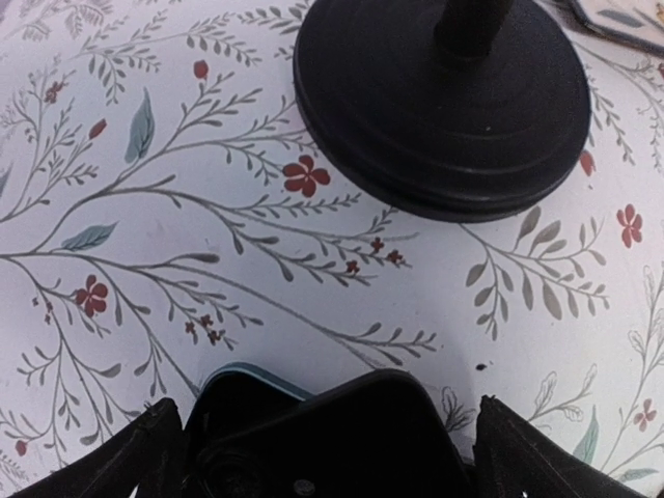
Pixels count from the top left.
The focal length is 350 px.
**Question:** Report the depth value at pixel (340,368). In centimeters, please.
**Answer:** 10.4 centimeters.

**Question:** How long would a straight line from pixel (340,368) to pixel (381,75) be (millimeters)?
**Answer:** 91 millimeters.

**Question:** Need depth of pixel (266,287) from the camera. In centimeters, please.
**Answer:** 10.8 centimeters.

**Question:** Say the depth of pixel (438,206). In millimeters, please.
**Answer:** 102 millimeters.

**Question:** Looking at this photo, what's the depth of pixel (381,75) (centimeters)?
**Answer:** 10.1 centimeters.

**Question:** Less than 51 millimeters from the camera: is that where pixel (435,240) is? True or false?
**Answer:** False.

